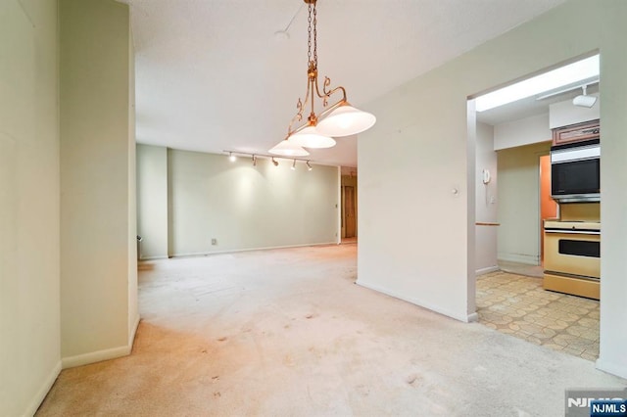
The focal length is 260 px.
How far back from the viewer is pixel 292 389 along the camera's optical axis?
5.50 feet

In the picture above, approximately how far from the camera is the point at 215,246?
23.0 feet

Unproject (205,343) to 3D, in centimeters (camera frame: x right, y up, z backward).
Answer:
(-96, -119, -229)

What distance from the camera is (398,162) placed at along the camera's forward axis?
11.4 feet

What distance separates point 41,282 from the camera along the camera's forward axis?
164cm

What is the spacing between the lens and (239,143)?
6.12 metres

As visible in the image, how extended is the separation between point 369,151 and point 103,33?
3171 mm

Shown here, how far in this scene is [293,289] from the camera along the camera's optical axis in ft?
12.6

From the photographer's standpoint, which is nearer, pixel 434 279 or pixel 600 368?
pixel 600 368

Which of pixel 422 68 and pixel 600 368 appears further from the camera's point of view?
pixel 422 68

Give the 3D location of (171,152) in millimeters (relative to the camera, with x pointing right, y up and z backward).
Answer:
(-3594, 1430, -6574)

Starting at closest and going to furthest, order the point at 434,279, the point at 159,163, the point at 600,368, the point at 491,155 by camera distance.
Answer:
the point at 600,368, the point at 434,279, the point at 491,155, the point at 159,163

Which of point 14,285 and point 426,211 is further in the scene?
point 426,211

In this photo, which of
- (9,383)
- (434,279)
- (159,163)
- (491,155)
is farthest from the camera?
(159,163)

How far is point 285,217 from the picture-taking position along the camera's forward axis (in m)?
8.07

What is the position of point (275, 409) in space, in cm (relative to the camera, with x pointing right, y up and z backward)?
(-22, -116, -150)

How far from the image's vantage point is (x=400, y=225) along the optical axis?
3.42 m

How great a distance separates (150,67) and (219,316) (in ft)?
9.49

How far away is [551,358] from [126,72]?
4.06 meters

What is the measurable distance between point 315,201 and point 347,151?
7.82 feet

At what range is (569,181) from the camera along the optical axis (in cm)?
361

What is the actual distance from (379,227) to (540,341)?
2.00 metres

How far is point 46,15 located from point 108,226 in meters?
1.48
